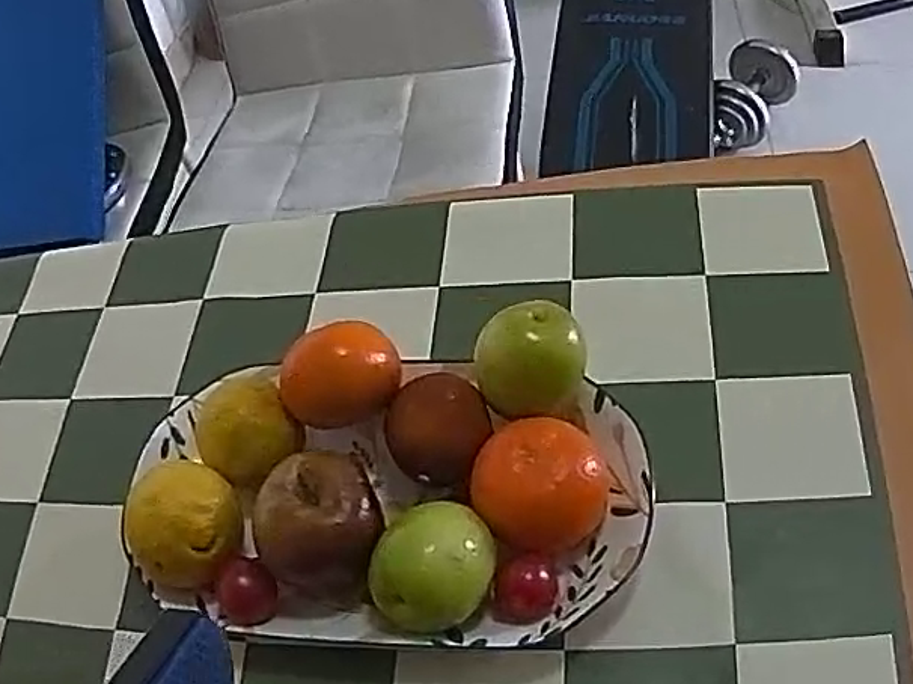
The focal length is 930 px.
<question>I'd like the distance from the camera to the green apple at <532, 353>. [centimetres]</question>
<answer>Its depth is about 42 centimetres.</answer>
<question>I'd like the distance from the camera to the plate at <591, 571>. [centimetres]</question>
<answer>Its depth is about 42 centimetres.</answer>
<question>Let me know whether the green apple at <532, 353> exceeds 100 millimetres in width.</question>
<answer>no</answer>
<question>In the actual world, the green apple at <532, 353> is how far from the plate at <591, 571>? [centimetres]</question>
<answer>10 centimetres or so.</answer>
